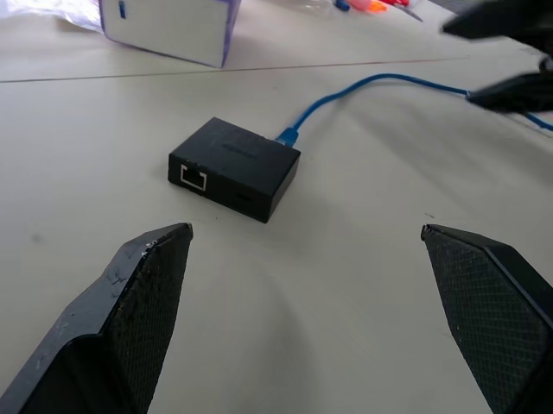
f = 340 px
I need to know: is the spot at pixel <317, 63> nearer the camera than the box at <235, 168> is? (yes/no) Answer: No
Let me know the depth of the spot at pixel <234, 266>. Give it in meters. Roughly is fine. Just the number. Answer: 0.14
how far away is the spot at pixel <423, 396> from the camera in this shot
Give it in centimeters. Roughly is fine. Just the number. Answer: 10
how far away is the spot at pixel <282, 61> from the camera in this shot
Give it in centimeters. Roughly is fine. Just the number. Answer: 30
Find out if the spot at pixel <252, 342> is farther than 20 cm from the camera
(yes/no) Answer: No
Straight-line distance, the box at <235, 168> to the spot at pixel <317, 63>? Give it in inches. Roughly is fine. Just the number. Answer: 8
